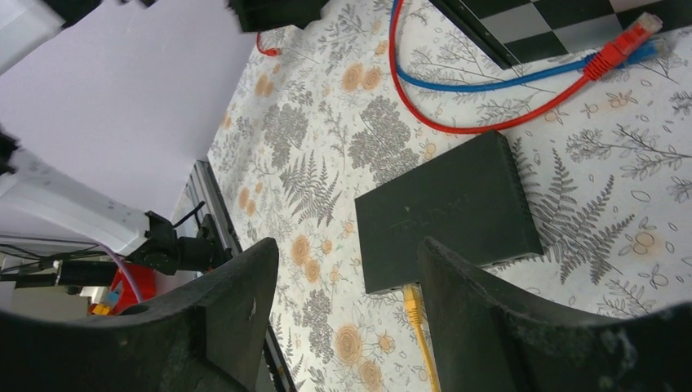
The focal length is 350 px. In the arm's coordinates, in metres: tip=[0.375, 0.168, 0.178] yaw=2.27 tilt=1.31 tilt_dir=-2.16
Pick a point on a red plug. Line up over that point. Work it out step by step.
Red plug: at (620, 49)
Spot straight below the gripper: (520, 271)
Error right in the image ≈ 0.092 m
Error up in the image ≈ 0.128 m
Image right, in the arm's axes = (cos(yaw), sin(yaw)) = (cos(2.27), sin(2.27)) = (-0.644, 0.765)
Image up, in the arm's axes = (-sin(yaw), cos(yaw)) = (-0.765, -0.644)
Move = error right × image right + error up × image up = 0.092 × (-0.644, 0.765) + 0.128 × (-0.765, -0.644) = (-0.157, -0.012) m
New position = tip + move = (0.375, 0.168) + (-0.157, -0.012) = (0.218, 0.156) m
Length of the move = √((-0.157)² + (-0.012)²) = 0.157 m
Lined up to begin with (within 0.02 m)? 0.157 ≥ 0.02, so no
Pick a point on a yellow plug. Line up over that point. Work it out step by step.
Yellow plug: at (413, 298)
Spot straight below the gripper: (520, 271)
Error right in the image ≈ -0.089 m
Error up in the image ≈ -0.016 m
Image right, in the arm's axes = (cos(yaw), sin(yaw)) = (cos(2.27), sin(2.27)) = (-0.644, 0.765)
Image up, in the arm's axes = (-sin(yaw), cos(yaw)) = (-0.765, -0.644)
Move = error right × image right + error up × image up = -0.089 × (-0.644, 0.765) + (-0.016) × (-0.765, -0.644) = (0.070, -0.058) m
New position = tip + move = (0.375, 0.168) + (0.070, -0.058) = (0.445, 0.110) m
Length of the move = √(0.070² + (-0.058)²) = 0.091 m
Lined up to begin with (within 0.02 m)? 0.091 ≥ 0.02, so no
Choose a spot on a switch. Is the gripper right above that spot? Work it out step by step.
Switch: at (449, 208)
Spot straight below the gripper: (520, 271)
Error right in the image ≈ -0.039 m
Error up in the image ≈ 0.053 m
Image right, in the arm's axes = (cos(yaw), sin(yaw)) = (cos(2.27), sin(2.27)) = (-0.644, 0.765)
Image up, in the arm's axes = (-sin(yaw), cos(yaw)) = (-0.765, -0.644)
Move = error right × image right + error up × image up = -0.039 × (-0.644, 0.765) + 0.053 × (-0.765, -0.644) = (-0.015, -0.064) m
New position = tip + move = (0.375, 0.168) + (-0.015, -0.064) = (0.360, 0.104) m
Length of the move = √((-0.015)² + (-0.064)²) = 0.066 m
Lined up (within 0.02 m)? 0.066 ≥ 0.02, so no
